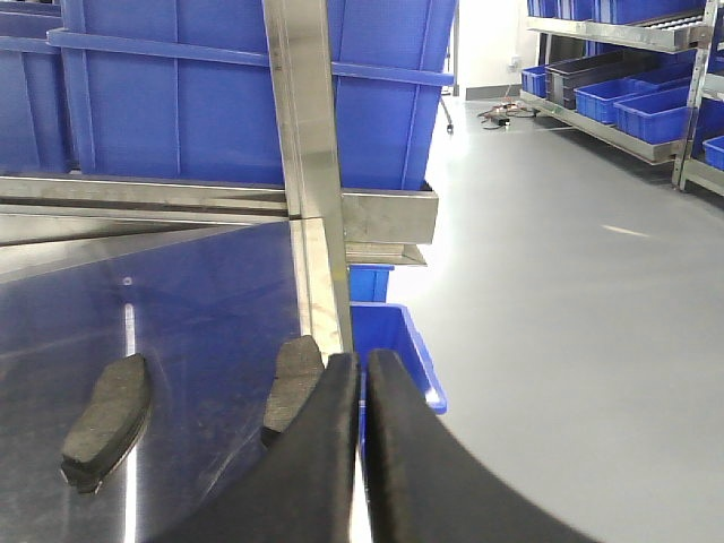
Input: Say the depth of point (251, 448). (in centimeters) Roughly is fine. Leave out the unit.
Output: 33
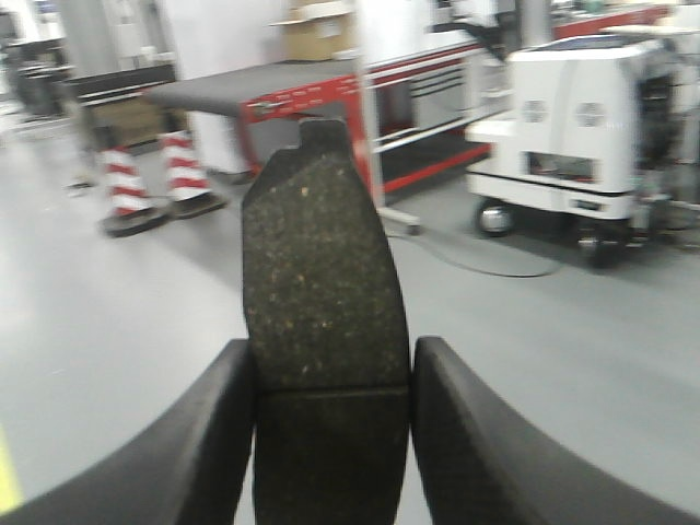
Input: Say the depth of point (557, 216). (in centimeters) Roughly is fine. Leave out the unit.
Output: 226
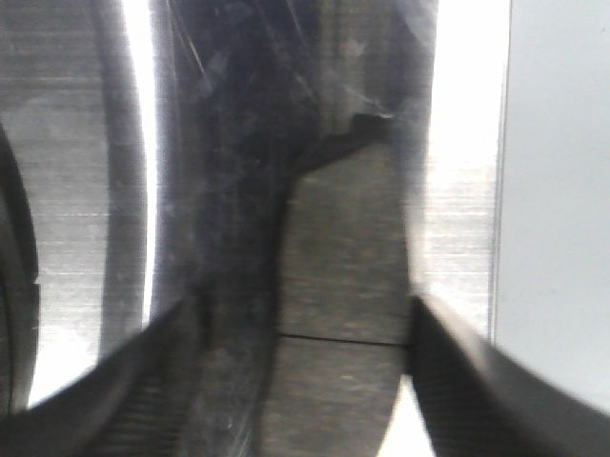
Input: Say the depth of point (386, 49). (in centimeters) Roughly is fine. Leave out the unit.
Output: 12
